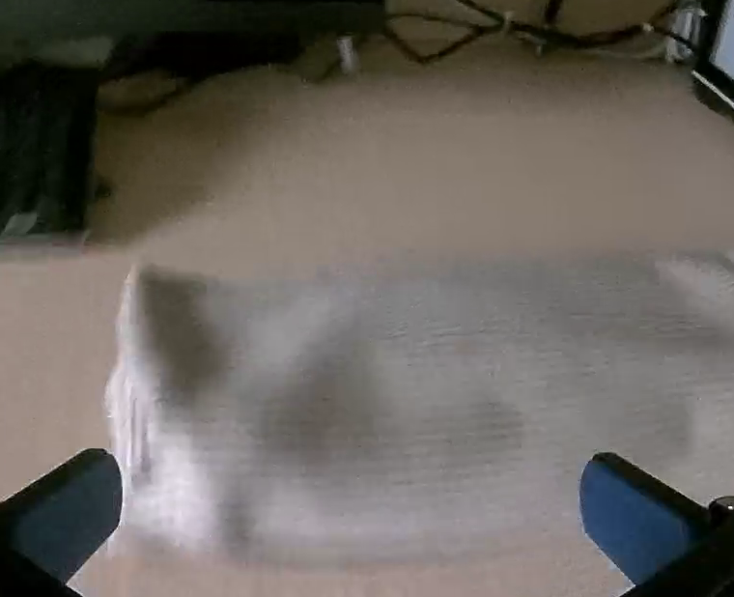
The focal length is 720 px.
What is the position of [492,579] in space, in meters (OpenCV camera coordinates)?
(0.046, 0.101, 0.248)

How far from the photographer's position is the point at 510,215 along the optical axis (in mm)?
436

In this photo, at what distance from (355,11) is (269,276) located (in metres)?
0.165

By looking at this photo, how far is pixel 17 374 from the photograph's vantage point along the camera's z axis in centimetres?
29.7

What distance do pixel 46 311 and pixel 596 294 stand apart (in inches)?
9.94

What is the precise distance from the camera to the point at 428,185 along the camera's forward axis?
0.452m

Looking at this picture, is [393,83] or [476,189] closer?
[476,189]

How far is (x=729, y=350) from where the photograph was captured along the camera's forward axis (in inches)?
10.82

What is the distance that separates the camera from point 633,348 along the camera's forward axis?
0.267 meters

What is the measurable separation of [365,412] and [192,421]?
0.055 m

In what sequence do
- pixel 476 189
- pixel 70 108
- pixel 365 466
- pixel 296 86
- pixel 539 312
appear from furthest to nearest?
pixel 296 86 → pixel 476 189 → pixel 70 108 → pixel 539 312 → pixel 365 466

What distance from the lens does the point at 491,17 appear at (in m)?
0.626

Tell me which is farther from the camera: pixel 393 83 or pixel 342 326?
pixel 393 83

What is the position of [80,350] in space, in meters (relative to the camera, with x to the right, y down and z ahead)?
(-0.130, 0.024, 0.313)

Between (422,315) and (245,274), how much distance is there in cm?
13.5

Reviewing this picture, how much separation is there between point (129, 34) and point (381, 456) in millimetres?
295

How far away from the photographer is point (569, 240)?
16.61 inches

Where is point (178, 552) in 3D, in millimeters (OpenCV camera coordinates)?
(-67, 90, 243)

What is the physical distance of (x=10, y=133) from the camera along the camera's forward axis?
1.234ft

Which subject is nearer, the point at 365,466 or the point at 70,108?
the point at 365,466

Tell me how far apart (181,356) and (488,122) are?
366 millimetres

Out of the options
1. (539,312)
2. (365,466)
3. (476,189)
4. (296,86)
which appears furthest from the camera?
(296,86)

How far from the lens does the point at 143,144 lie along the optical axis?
1.508ft
